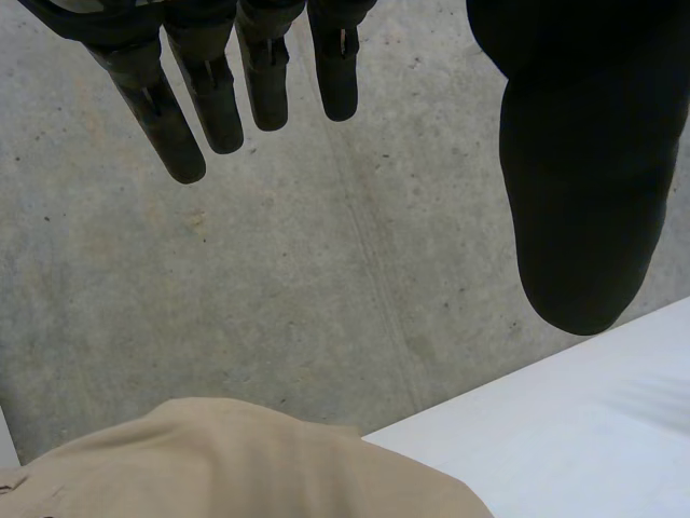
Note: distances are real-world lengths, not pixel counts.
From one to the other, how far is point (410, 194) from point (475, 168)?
0.134 meters

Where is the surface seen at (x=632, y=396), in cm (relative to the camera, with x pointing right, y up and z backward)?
(36.1, -16.9, -52.9)

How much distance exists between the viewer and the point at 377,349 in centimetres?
69.6

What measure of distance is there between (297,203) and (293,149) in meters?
0.088

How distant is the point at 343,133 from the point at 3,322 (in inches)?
22.39

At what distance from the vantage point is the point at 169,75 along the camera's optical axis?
644mm

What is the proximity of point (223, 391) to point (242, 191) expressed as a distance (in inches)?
12.12

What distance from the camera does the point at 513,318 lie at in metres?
0.751

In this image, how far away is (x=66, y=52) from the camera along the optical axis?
61.5 centimetres

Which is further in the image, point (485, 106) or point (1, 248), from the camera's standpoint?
point (485, 106)

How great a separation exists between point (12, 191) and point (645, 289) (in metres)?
1.085

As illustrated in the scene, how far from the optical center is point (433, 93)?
738 millimetres

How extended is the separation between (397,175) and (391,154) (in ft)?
0.118

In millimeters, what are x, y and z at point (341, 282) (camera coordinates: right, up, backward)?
(-8, -32, -688)

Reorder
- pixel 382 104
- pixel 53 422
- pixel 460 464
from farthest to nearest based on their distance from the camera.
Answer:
pixel 382 104 > pixel 53 422 > pixel 460 464

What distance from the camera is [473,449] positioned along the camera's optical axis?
1.734 ft

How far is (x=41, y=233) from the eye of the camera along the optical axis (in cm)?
59.8

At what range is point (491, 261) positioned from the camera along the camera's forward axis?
0.747 metres

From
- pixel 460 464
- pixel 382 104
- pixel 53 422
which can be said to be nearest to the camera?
pixel 460 464

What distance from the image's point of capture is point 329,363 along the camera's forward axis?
678 mm

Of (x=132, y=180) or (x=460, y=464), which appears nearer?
(x=460, y=464)

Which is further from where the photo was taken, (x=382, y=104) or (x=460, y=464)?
(x=382, y=104)

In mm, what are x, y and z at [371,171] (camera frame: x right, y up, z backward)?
(42, 153, -708)
